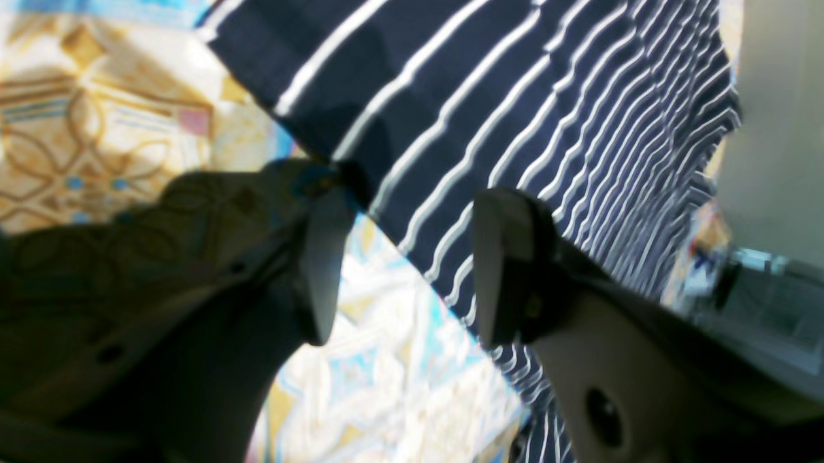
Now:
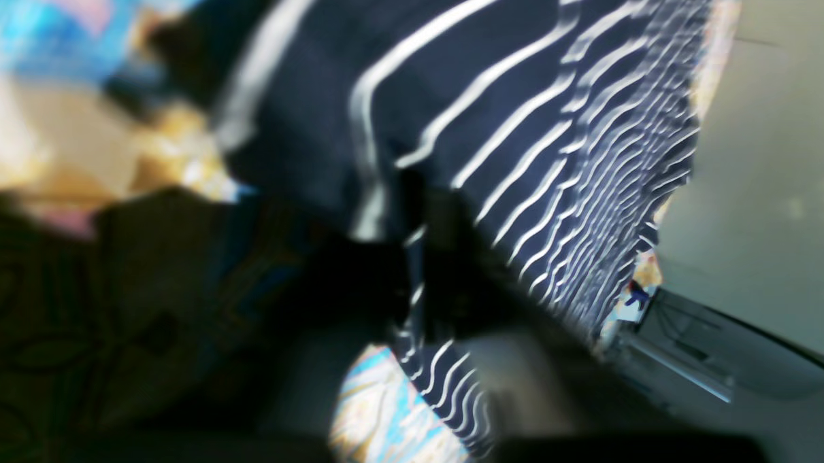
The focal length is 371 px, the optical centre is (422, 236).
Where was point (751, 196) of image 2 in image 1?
[804, 128]
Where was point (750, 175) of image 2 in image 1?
[798, 106]
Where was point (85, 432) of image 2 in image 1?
[207, 261]
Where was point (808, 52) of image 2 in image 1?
out of view
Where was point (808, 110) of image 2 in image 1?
out of view
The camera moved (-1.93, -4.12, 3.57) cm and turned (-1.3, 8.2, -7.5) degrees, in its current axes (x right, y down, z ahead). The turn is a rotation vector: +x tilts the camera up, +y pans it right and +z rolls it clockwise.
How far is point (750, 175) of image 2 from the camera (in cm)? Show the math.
Same point in image 1: (798, 106)
Lens distortion: too large to triangulate
Depth by eye ≈ 59.1 cm
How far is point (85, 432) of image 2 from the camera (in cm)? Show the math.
Same point in image 1: (207, 261)
Lens distortion: small
With the camera's turn undone = (207, 261) rotated by (1.3, -8.2, 7.5) degrees = (128, 220)
Shift in y = 220 - 432 = -212 px
Pixels from centre = 220 - 236 = -16 px
Depth = (focal length × move down - pixels from centre × move ahead) / shift = (371 × (-4.12) - (-16) × 3.57) / (-212) = (-1528.52 - (-57.12)) / (-212) = -1471.4 / (-212) = 6.9 cm
